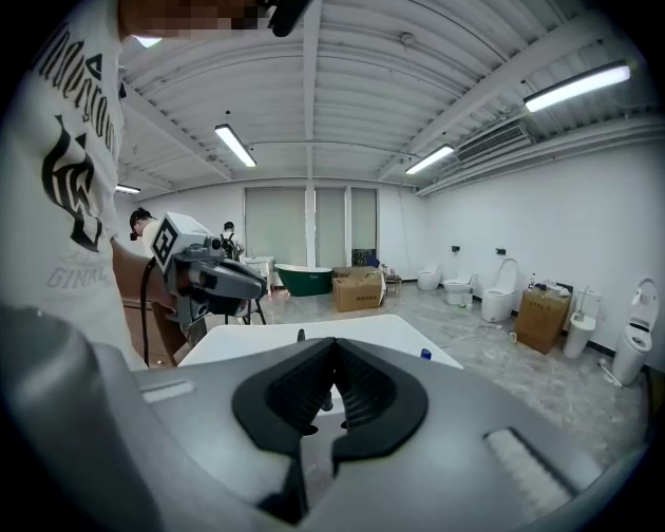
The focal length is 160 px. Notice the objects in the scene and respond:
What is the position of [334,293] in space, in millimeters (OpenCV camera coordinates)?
(31, 561, 3156)

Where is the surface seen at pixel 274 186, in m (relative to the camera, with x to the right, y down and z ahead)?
(-1.475, -2.019, 3.655)

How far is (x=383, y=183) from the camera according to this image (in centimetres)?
393.0

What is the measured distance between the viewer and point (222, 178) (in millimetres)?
3237

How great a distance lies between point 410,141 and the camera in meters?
2.136

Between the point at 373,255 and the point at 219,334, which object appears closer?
the point at 219,334

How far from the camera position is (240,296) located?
20.3 centimetres

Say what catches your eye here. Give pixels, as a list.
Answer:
- ribbed white ceiling (344,80)

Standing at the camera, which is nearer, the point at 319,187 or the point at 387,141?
the point at 387,141

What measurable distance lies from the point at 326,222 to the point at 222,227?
277.5 cm

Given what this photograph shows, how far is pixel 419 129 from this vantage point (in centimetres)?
178.1

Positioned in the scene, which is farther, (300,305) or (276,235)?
(276,235)

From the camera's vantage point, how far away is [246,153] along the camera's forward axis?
200.0 centimetres

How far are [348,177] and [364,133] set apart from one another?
4.971ft

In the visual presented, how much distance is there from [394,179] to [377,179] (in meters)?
0.474

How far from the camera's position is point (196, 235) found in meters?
0.213

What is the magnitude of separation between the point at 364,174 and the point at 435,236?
2.574 metres

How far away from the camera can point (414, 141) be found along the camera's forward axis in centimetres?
202.8
